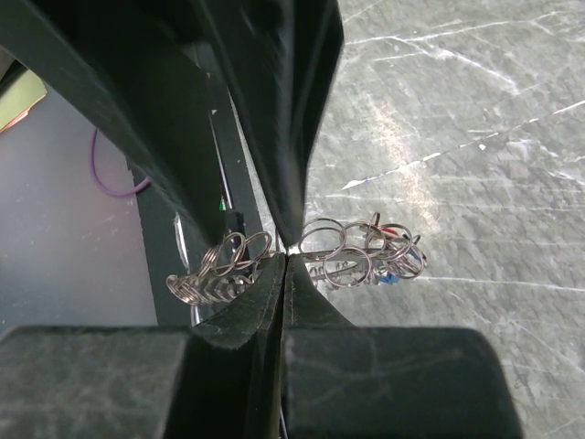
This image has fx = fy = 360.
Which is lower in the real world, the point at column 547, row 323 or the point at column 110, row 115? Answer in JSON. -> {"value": "point at column 547, row 323"}
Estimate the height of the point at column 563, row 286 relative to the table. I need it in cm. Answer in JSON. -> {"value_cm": 0.0}
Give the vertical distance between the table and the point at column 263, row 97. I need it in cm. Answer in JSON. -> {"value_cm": 31.1}
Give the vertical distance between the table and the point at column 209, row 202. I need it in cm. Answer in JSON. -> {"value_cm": 26.9}
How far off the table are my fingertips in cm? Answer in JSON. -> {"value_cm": 24.2}
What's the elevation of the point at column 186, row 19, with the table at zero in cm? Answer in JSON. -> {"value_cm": 29.5}
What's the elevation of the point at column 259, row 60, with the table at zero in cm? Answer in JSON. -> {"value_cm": 31.8}
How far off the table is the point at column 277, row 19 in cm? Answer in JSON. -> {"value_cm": 32.3}
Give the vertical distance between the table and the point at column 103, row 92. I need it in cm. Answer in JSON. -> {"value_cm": 32.1}
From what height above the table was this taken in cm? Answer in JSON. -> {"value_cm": 38.5}
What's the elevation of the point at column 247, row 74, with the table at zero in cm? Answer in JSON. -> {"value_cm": 31.7}
